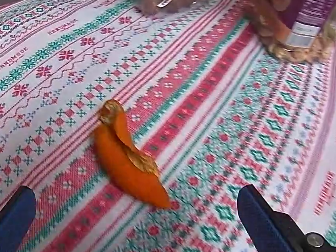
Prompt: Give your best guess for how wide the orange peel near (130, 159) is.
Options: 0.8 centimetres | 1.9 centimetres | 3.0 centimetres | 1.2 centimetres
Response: 3.0 centimetres

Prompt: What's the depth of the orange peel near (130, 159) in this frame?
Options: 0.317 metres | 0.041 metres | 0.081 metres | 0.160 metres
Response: 0.160 metres

